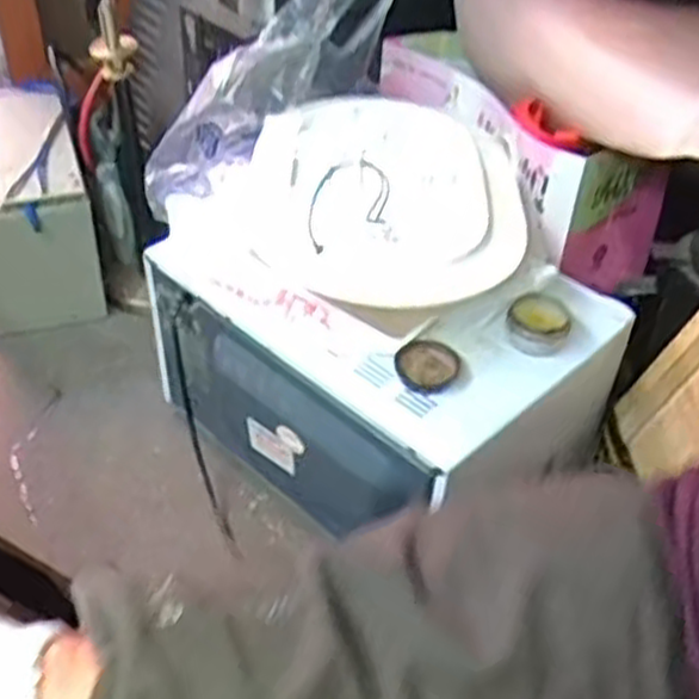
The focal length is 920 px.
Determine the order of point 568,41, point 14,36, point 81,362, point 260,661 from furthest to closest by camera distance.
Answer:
1. point 14,36
2. point 81,362
3. point 568,41
4. point 260,661

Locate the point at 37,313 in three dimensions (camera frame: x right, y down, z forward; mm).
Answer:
(-437, -51, 1284)

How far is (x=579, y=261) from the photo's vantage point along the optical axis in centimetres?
116.6

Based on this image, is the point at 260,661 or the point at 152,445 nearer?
the point at 260,661

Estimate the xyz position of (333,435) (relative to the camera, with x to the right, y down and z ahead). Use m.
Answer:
(-0.016, 0.086, 0.903)

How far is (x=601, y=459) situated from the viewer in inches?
43.61

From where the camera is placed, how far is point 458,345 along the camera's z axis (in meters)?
0.95

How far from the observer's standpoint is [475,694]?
0.30 metres

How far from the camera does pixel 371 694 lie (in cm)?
29.7

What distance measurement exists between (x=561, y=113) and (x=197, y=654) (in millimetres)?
895

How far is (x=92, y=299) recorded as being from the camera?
4.295 feet

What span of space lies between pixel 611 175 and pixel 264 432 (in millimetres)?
476

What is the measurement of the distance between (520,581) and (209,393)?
783mm

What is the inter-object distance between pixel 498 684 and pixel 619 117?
78.3 centimetres

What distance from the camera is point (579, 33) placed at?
0.95 m

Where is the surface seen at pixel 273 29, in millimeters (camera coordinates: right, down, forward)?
(-86, -362, 1052)

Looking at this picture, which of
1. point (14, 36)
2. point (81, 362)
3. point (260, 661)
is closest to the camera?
point (260, 661)

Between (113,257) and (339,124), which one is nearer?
(339,124)

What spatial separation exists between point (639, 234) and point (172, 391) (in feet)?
2.03

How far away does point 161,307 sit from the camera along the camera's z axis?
1.06 m

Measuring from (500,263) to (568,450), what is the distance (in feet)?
0.90

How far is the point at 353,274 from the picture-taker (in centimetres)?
89.1
